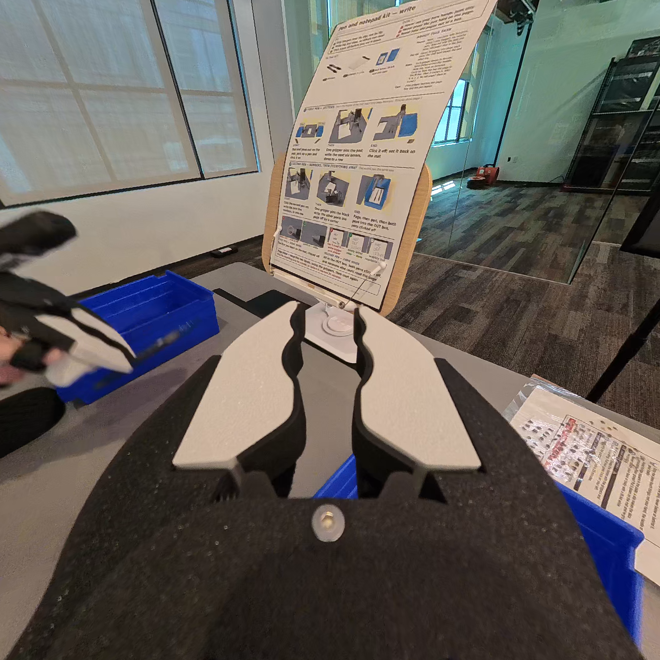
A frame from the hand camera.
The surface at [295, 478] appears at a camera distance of 0.37 metres.
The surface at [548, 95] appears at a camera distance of 4.76 metres.
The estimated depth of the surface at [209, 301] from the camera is 0.58 metres.
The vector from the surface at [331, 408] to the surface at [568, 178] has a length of 6.85 metres.
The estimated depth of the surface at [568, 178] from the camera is 4.97 metres.
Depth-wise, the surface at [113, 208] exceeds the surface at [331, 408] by 1.94 metres.
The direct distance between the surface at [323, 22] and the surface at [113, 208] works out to 3.31 metres.
